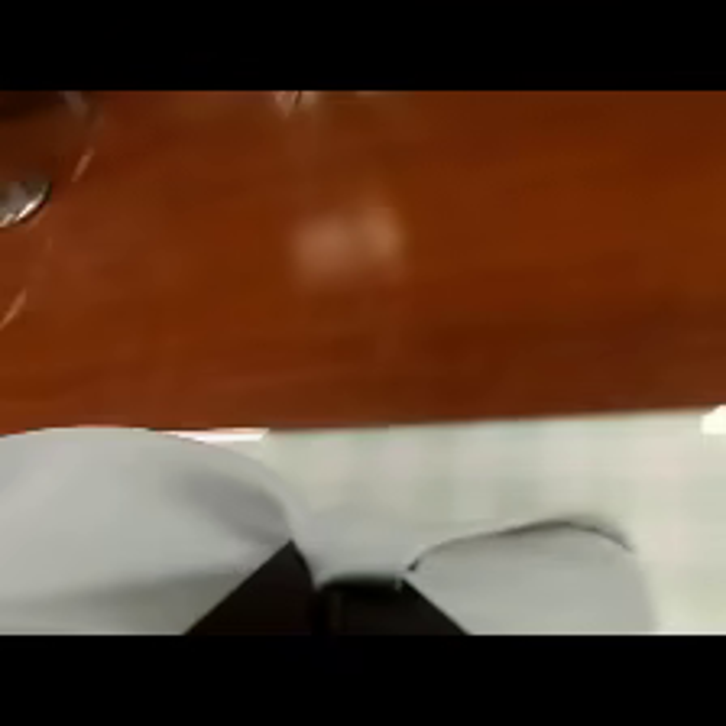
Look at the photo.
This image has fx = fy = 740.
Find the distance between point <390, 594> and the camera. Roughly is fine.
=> Roughly 15 centimeters
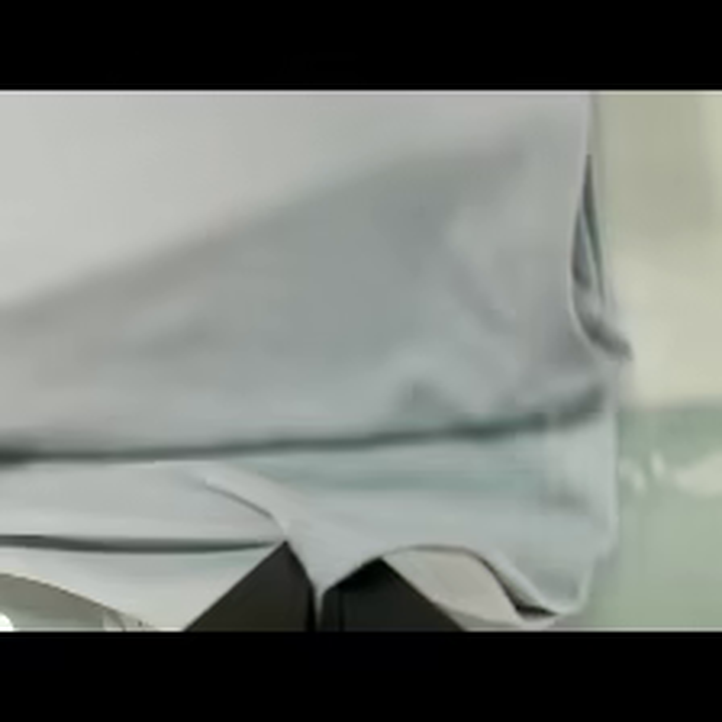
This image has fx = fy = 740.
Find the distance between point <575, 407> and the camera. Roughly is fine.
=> Roughly 23 centimeters
